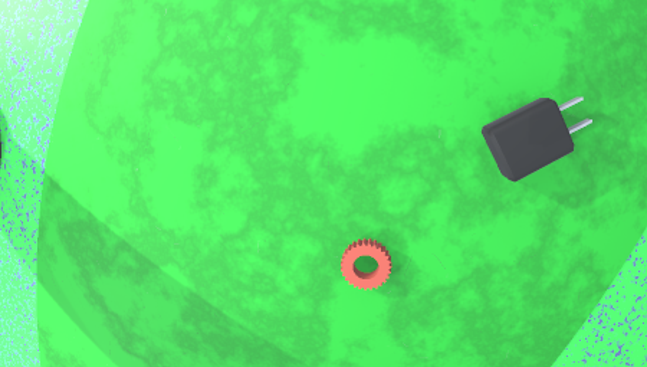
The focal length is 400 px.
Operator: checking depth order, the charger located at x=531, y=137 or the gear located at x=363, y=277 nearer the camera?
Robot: the charger
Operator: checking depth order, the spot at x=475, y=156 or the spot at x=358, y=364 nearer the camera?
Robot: the spot at x=475, y=156
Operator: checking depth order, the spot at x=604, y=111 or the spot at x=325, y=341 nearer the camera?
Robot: the spot at x=604, y=111
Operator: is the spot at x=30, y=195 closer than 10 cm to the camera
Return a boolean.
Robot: false
